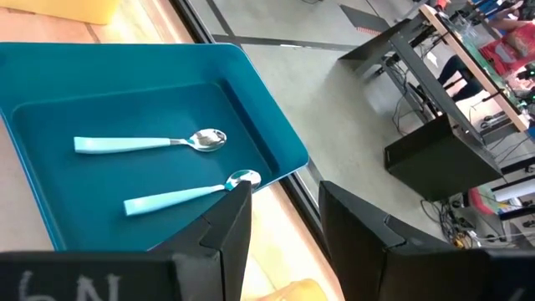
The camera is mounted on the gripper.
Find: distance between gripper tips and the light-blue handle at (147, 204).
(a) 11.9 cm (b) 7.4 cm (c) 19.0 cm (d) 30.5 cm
(c) 19.0 cm

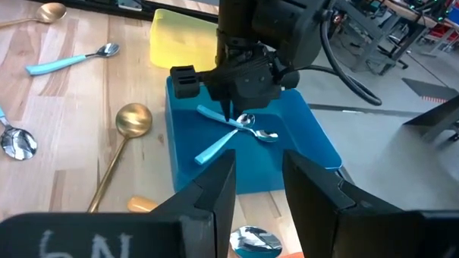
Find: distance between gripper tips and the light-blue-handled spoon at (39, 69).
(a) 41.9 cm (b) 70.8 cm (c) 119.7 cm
(a) 41.9 cm

